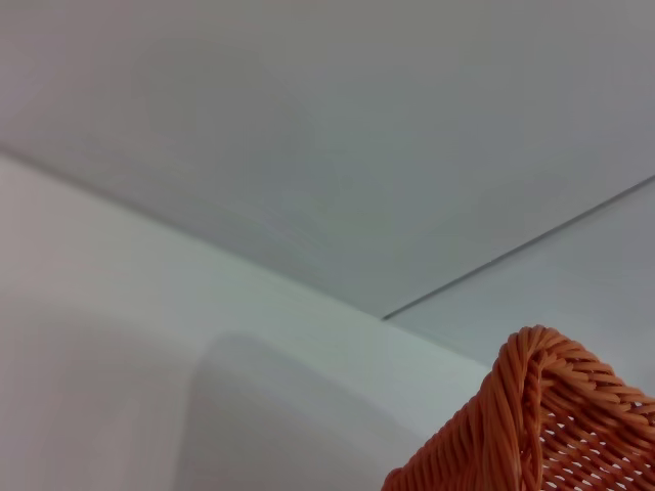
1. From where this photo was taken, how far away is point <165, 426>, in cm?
About 29.4 centimetres from the camera.
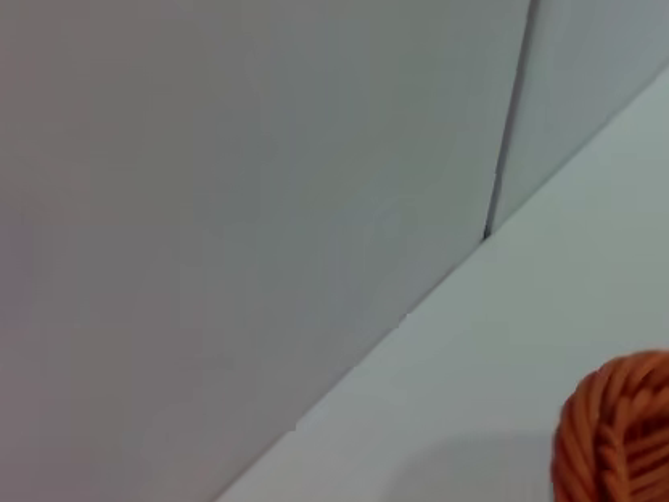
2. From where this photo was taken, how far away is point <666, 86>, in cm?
About 43.8 centimetres from the camera.
